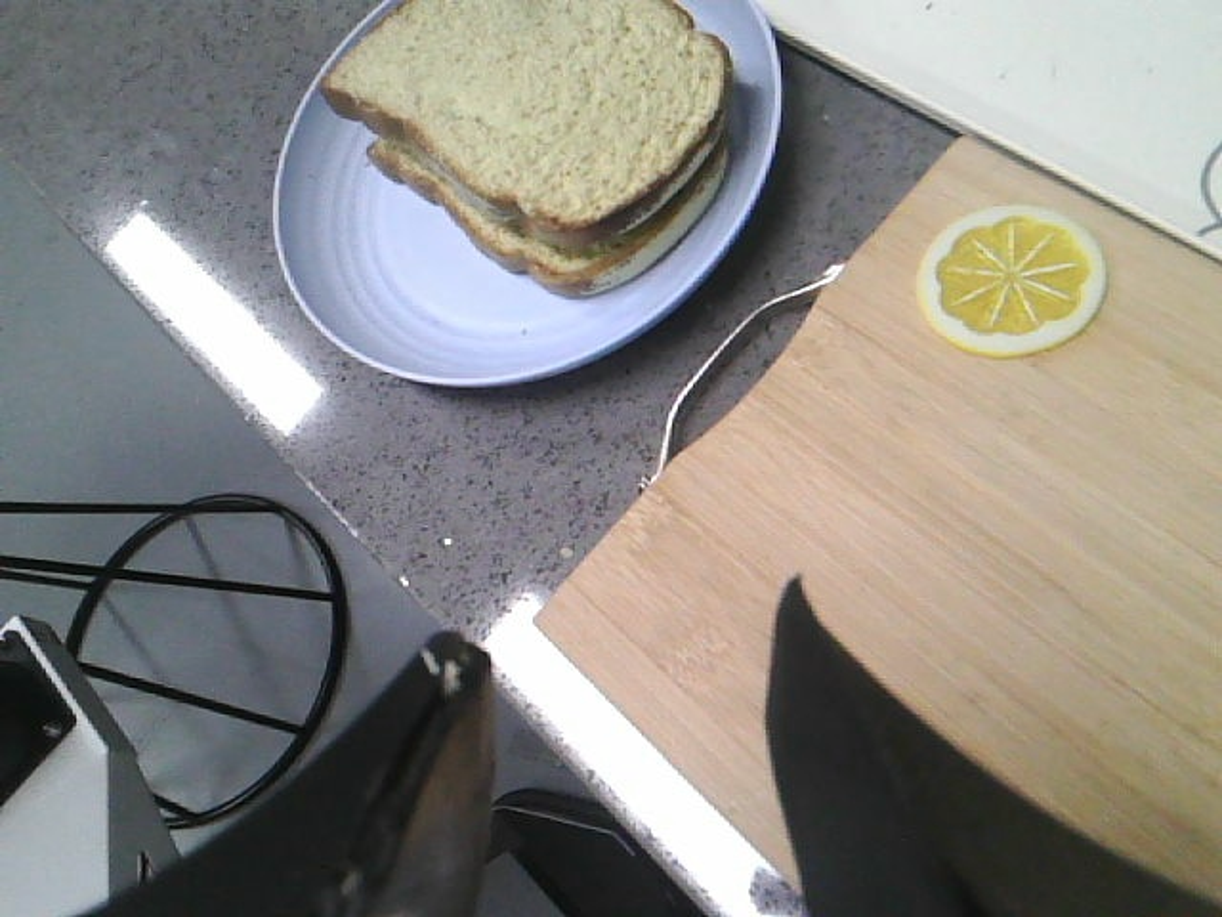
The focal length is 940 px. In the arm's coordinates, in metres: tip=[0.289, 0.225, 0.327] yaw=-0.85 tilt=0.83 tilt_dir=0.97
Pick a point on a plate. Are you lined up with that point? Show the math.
Plate: at (384, 268)
Going straight down, the gripper lands at: (797, 800)
Error right in the image ≈ -0.161 m
Error up in the image ≈ 0.228 m
Image right, in the arm's axes = (cos(yaw), sin(yaw)) = (cos(-0.85), sin(-0.85)) = (0.660, -0.751)
Image up, in the arm's axes = (-sin(yaw), cos(yaw)) = (0.751, 0.660)
Move = error right × image right + error up × image up = -0.161 × (0.660, -0.751) + 0.228 × (0.751, 0.660) = (0.065, 0.271) m
Target = tip + move = (0.289, 0.225) + (0.065, 0.271) = (0.354, 0.496) m
Length of the move = √(0.065² + 0.271²) = 0.279 m
Lined up (within 0.02 m)? 0.279 ≥ 0.02, so no
